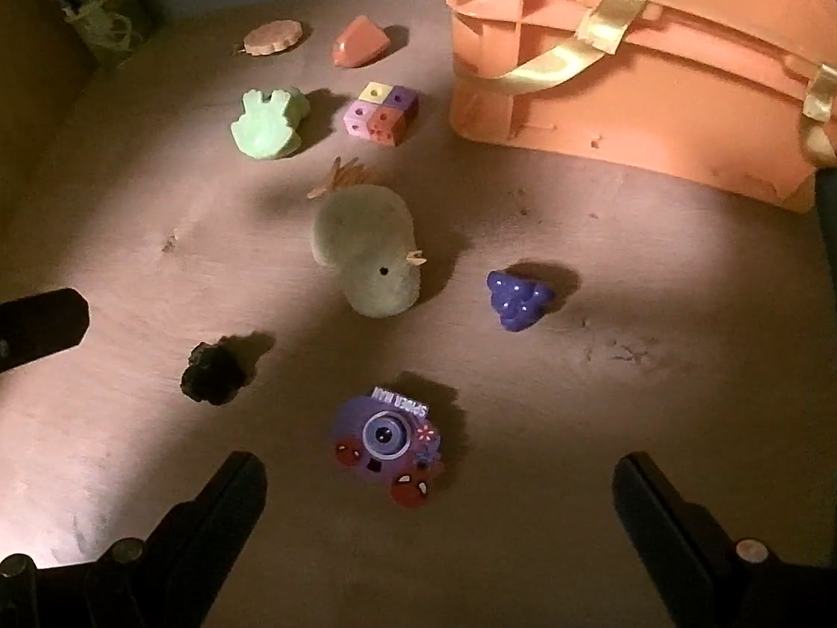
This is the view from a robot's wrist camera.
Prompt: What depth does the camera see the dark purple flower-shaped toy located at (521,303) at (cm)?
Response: 24.8 centimetres, roughly.

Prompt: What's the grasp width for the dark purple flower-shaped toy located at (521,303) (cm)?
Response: About 3.2 centimetres.

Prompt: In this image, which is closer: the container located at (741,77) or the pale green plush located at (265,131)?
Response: It's the container.

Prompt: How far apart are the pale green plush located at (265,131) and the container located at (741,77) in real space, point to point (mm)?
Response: Estimated: 314 millimetres.

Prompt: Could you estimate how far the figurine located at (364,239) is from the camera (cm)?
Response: The figurine located at (364,239) sits about 23.9 centimetres away.

